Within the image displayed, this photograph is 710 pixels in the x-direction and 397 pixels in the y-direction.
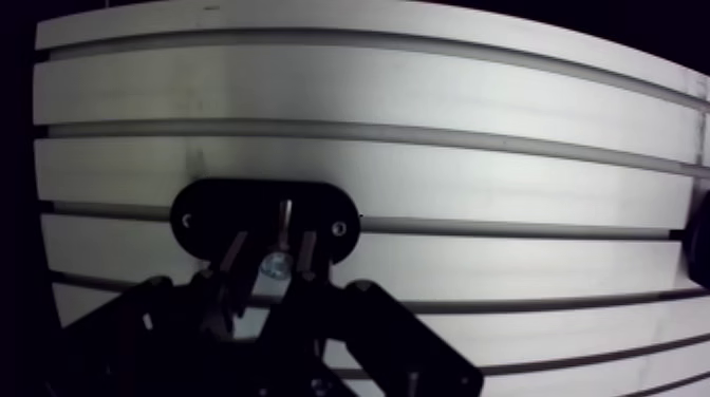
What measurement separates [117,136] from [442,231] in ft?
0.649

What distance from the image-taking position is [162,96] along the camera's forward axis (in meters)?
0.201

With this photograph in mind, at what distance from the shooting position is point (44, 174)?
20.8 centimetres

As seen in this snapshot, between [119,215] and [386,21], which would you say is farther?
[119,215]

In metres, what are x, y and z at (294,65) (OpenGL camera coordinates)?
(-0.029, 0.075, -0.201)

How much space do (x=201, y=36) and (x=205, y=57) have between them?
0.015 meters

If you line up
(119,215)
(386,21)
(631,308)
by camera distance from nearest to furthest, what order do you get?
(386,21) → (119,215) → (631,308)

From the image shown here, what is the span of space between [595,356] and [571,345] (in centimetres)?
3.6

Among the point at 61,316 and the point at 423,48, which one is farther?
the point at 61,316

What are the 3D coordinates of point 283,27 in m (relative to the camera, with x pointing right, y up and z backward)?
(-0.035, 0.096, -0.196)

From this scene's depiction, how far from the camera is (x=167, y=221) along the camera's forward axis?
0.719ft

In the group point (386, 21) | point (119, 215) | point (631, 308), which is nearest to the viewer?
point (386, 21)

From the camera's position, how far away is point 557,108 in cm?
20.8

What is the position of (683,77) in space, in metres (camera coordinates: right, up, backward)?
(0.235, 0.094, -0.203)

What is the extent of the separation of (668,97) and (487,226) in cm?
16.9

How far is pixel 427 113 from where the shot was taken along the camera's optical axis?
208mm

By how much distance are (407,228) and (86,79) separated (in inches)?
8.39

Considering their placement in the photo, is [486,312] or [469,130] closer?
[469,130]

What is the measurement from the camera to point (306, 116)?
20.7 cm

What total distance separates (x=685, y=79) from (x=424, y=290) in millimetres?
242

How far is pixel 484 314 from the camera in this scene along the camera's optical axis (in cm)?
23.7

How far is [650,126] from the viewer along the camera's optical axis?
8.33 inches

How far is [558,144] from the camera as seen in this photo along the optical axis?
21.8cm
